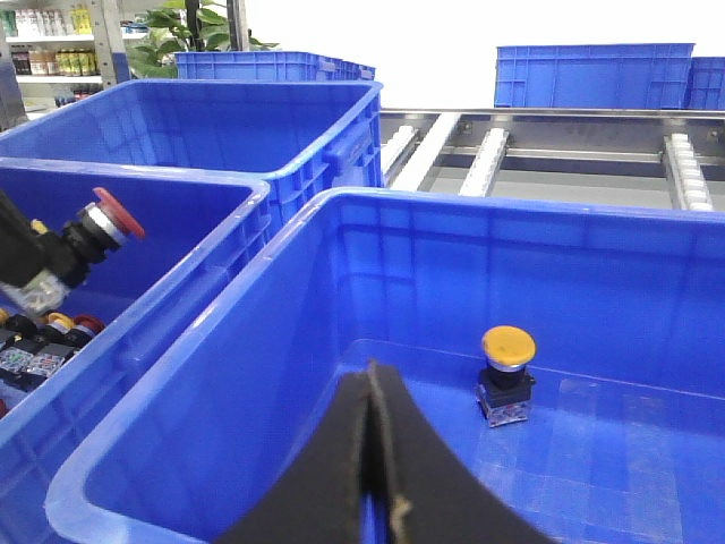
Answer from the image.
measured depth of pixel (x=539, y=326) (inches):
17.8
Distance (pixel (x=308, y=523), pixel (x=539, y=326)) (inches):
16.3
est. distance pixel (x=608, y=452) to pixel (x=197, y=207) (inches):
15.3
measured depth of pixel (x=608, y=452) (inches):
15.9
measured distance pixel (x=569, y=451) to pixel (x=491, y=295) (inches):
5.0
camera depth of pixel (x=491, y=295) (inches):
17.8
